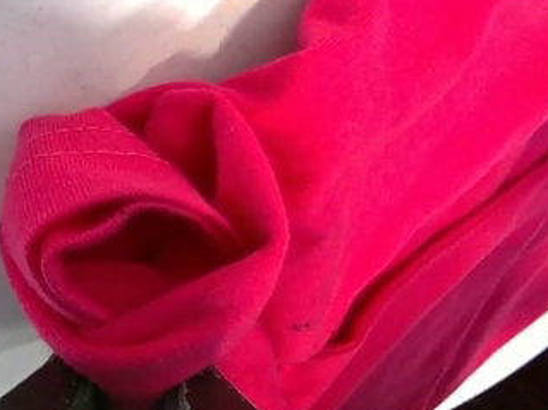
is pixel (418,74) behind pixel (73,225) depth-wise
yes
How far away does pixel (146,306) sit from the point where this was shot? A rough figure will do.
11 centimeters
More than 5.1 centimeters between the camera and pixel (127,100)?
yes
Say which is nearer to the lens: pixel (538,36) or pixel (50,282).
pixel (50,282)
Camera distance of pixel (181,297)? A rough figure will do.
11 centimeters
